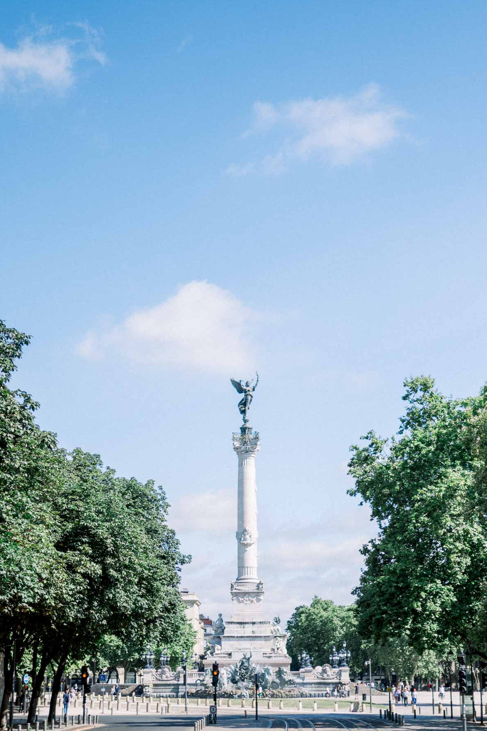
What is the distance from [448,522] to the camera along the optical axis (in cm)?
3682

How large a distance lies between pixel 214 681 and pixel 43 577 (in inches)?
885

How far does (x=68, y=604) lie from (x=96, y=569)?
185cm

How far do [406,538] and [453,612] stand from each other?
165 inches

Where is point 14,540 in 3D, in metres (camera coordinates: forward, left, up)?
(26.53, 7.49, -5.73)

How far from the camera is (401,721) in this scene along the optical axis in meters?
42.9

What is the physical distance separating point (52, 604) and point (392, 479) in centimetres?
1900

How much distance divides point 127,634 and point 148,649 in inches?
1447

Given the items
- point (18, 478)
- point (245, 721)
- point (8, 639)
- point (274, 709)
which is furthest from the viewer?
point (274, 709)

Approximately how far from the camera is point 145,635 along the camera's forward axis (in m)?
48.7

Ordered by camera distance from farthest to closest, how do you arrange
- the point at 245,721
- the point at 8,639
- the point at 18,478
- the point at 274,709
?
the point at 274,709 > the point at 245,721 > the point at 8,639 > the point at 18,478

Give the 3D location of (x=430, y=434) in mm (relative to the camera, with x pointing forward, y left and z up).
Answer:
(41584, -9569, -3544)

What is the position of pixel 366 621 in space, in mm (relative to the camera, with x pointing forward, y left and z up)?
(40957, -6216, -12957)

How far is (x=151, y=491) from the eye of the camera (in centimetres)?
5434

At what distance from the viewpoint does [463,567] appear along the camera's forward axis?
37564 mm

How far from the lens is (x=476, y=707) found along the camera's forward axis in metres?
57.9

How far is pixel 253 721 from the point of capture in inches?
1833

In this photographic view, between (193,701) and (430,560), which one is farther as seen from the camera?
(193,701)

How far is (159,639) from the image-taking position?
2042 inches

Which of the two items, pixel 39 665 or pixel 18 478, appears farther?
pixel 39 665

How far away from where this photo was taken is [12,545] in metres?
25.4

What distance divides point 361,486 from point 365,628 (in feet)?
24.0
